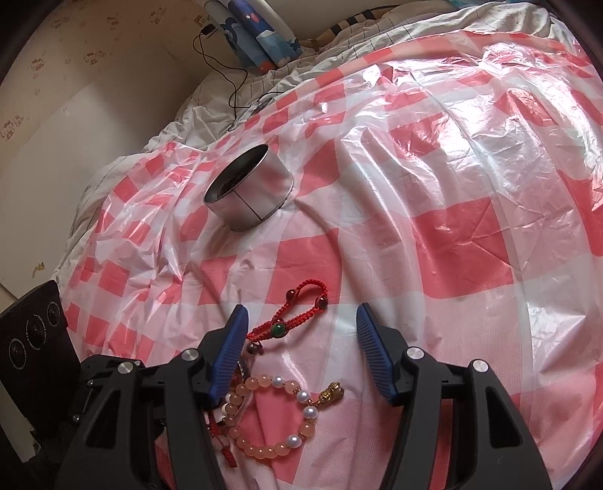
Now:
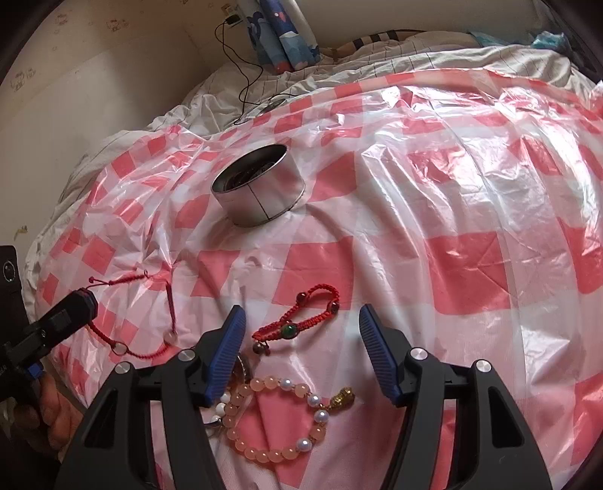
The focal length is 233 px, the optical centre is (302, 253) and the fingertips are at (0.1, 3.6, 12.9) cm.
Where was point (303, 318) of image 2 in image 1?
[293, 315]
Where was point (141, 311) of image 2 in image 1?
[156, 325]
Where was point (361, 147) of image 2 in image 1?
[342, 133]
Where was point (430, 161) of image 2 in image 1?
[413, 133]
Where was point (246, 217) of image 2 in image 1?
[239, 221]
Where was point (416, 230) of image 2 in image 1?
[400, 210]
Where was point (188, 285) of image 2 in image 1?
[195, 295]
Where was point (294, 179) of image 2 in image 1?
[280, 176]
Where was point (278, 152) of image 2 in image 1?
[262, 153]
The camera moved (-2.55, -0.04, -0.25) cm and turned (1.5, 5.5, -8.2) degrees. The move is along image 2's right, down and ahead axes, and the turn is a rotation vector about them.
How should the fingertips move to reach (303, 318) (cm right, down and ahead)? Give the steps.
Same point in image 1: (293, 315)
Lens distortion: small
Corrected for the turn = (293, 315) rotated by (-1.5, -5.5, 8.2) degrees = (261, 319)
Parallax in x = 261 - 303 = -42 px
Pixels from centre = 261 - 302 = -41 px
Depth = (focal length * move right - pixels from centre * move ahead) / parallax = (233 * (-2.55) - (-41) * (-0.25)) / (-42) = (-594.15 - 10.25) / (-42) = -604.4 / (-42) = 14.4 cm
Right of the camera ≈ 0.0 cm
Down from the camera ≈ 4.2 cm
From the fingertips = (right, down, depth) - fingertips = (0.0, 4.2, 14.4) - (0.1, 3.6, 12.9) = (-0.1, 0.6, 1.5) cm
Between the fingers? maybe
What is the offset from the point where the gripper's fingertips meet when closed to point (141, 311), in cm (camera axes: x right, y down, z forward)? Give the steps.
Same point in image 1: (156, 325)
Lens distortion: noticeable, but triangulation still works here
Corrected for the turn = (156, 325) rotated by (-1.5, -5.5, 8.2) degrees = (111, 312)
Parallax in x = 111 - 141 = -30 px
Pixels from centre = 111 - 302 = -191 px
Depth = (focal length * move right - pixels from centre * move ahead) / parallax = (233 * (-2.55) - (-191) * (-0.25)) / (-30) = (-594.15 - 47.75) / (-30) = -641.9 / (-30) = 21.4 cm
Right of the camera ≈ -18.6 cm
Down from the camera ≈ 6.8 cm
From the fingertips = (right, down, depth) - fingertips = (-18.6, 6.8, 21.4) - (0.1, 3.6, 12.9) = (-18.7, 3.2, 8.5) cm
Between the fingers? no
